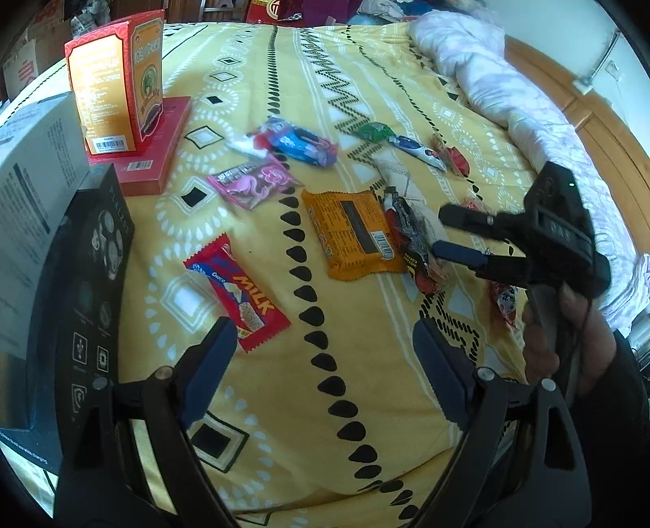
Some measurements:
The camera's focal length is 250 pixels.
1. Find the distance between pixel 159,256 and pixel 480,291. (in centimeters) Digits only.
32.0
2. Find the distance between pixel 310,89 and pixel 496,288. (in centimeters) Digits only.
42.7
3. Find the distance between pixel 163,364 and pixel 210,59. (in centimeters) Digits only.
54.6
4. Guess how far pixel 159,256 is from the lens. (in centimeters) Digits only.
16.4
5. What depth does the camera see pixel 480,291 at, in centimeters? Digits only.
24.2
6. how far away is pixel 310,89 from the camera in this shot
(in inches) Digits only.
14.7
